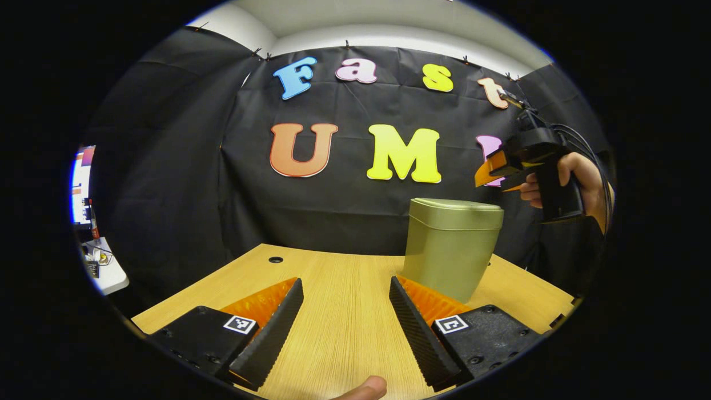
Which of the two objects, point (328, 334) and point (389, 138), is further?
point (389, 138)

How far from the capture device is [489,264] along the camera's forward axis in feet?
1.72

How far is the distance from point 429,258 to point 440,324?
26.2cm

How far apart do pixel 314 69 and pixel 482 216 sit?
3.462 ft

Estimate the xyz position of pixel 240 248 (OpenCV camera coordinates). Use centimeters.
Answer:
(-52.2, 24.5, 68.1)

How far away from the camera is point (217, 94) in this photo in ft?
1.71

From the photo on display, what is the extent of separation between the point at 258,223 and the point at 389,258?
56.2cm

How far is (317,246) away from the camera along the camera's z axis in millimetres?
722

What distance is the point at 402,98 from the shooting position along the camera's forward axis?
29.74 inches

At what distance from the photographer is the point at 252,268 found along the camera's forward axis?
433mm

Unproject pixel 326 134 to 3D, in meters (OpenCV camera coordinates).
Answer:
(-0.121, -0.322, 0.736)

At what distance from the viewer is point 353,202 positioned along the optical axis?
73.5 centimetres

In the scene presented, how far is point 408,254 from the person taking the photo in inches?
16.54

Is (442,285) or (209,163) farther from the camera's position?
(209,163)

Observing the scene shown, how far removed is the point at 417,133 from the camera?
758 mm

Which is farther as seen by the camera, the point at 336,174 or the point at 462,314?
the point at 336,174

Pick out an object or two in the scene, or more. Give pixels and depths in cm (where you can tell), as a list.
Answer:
- wooden table [341,304]: 33.6 cm
- olive-green garbage bin [449,252]: 28.4 cm
- white side desk [104,275]

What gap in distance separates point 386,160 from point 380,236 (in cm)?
36.3
